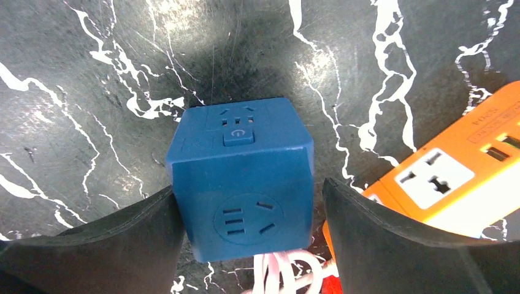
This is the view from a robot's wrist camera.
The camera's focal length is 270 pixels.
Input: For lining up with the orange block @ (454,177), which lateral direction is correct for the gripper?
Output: right
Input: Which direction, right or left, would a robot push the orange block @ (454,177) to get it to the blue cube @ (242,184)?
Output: left
